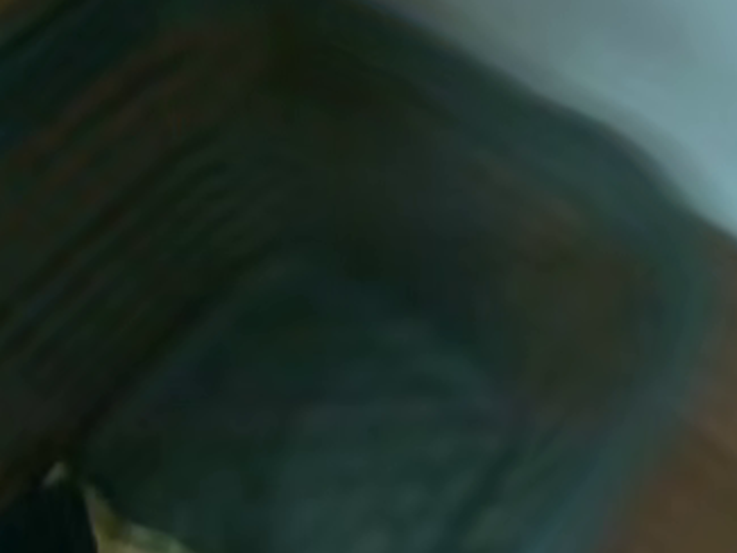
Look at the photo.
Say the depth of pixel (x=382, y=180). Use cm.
Roughly 51.5 centimetres.

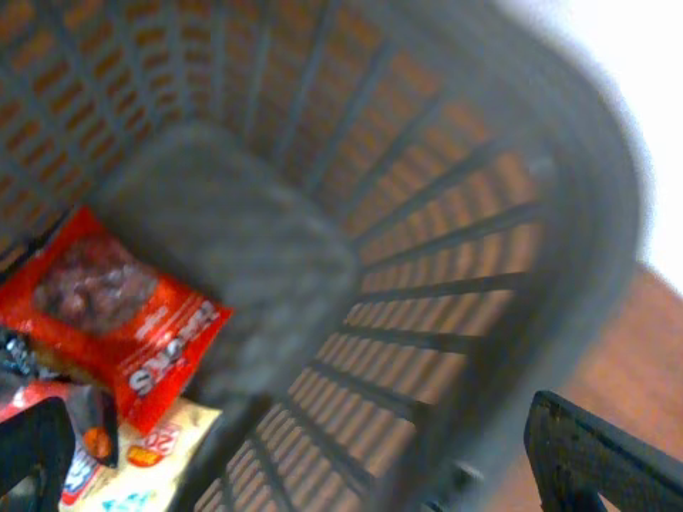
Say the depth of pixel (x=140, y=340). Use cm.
Roughly 33.6 centimetres.

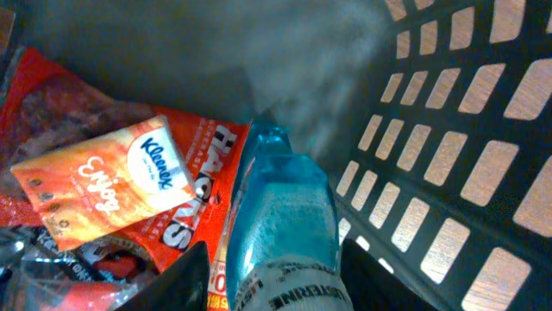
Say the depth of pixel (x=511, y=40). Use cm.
Roughly 11.7 centimetres.

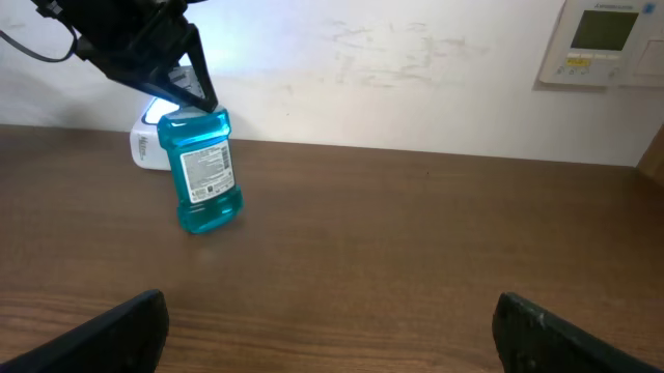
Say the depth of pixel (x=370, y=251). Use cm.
Roughly 37.6 centimetres.

